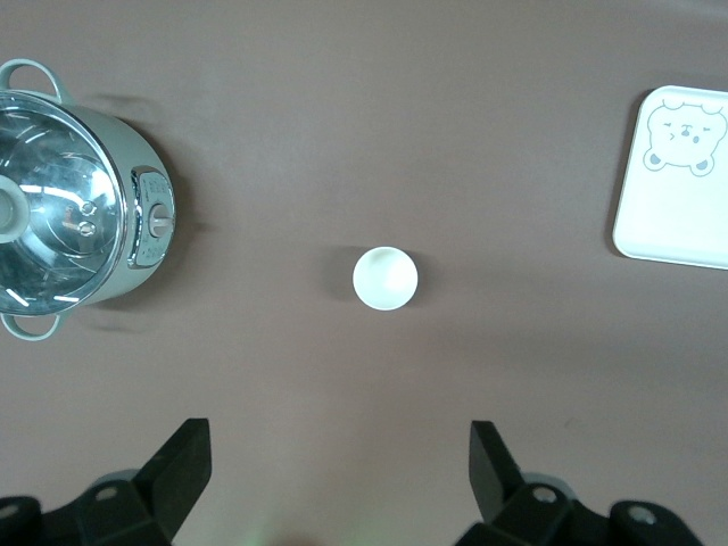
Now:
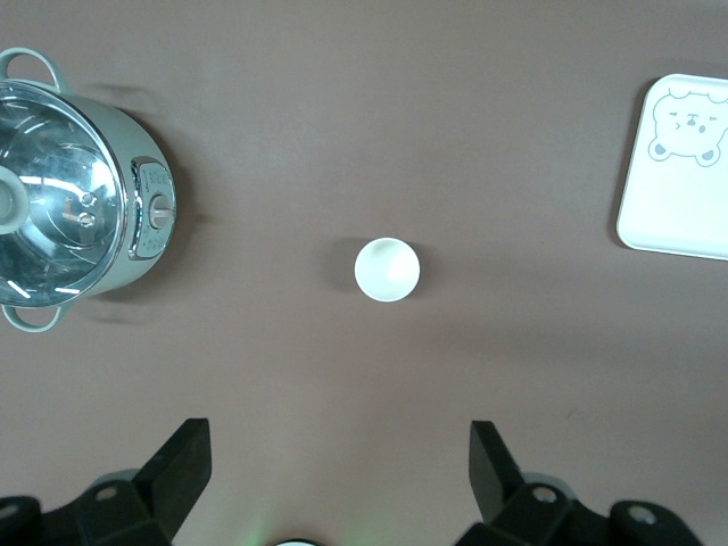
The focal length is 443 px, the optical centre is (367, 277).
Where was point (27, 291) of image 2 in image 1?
[26, 300]
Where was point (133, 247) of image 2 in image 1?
[132, 256]
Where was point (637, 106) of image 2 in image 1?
[632, 116]
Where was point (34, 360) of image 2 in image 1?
[32, 368]
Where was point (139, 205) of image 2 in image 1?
[139, 214]
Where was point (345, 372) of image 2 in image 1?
[343, 380]
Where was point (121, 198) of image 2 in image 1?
[120, 207]
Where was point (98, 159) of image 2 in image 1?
[98, 168]
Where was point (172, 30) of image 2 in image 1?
[173, 41]
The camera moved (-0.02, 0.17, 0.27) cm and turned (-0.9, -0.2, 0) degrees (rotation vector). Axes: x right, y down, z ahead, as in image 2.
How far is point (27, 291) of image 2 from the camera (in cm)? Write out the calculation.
In image 1: (26, 300)
Lens distortion: small
With the camera's turn undone = (26, 300) rotated by (0.9, 0.2, 0) degrees = (29, 293)
Disparity in x = 29 - 27 = 2 px, too small to triangulate
Depth by eye: about 51.1 cm
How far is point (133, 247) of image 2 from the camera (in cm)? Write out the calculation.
In image 1: (132, 256)
Lens distortion: small
With the camera's turn undone = (132, 256) rotated by (0.9, 0.2, 0) degrees = (134, 249)
Disparity in y = 249 - 247 = 2 px, too small to triangulate
Depth by eye: about 49.9 cm
